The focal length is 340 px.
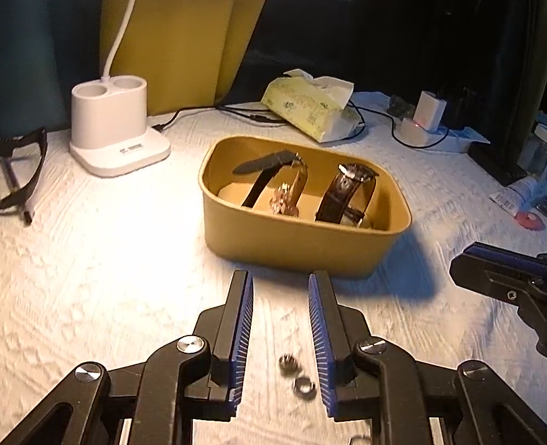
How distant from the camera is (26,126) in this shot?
0.33 metres

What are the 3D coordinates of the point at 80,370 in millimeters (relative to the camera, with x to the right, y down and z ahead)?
(-47, 37, 69)

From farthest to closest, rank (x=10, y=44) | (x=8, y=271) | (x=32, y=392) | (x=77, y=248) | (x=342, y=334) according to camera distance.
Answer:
(x=10, y=44) → (x=77, y=248) → (x=8, y=271) → (x=32, y=392) → (x=342, y=334)

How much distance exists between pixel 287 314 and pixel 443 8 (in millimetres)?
1089

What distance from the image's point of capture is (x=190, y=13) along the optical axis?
0.36 m

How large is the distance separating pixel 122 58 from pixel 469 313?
466mm

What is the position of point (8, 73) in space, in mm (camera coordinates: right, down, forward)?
(-307, -161, 273)

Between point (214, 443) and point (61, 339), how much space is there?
0.11 metres

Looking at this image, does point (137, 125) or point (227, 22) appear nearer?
point (137, 125)

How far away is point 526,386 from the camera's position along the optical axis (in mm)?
193

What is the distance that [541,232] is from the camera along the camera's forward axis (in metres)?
0.38

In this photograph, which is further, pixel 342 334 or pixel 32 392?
pixel 32 392

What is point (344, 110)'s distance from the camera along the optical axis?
459 millimetres

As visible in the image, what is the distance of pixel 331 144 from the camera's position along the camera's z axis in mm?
466

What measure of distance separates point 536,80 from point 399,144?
71.9 centimetres

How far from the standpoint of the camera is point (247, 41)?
0.45 m

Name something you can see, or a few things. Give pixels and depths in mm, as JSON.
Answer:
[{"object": "tissue pack", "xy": [311, 103], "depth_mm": 432}, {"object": "lit white desk lamp", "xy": [118, 127], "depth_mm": 333}, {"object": "tan tray", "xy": [300, 241], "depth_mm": 237}, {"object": "black-strap watch", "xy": [267, 166], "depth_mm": 242}, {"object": "brown-strap watch", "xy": [347, 188], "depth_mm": 258}, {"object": "gold watch", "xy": [289, 191], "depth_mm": 278}]

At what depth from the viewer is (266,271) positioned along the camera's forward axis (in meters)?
0.26
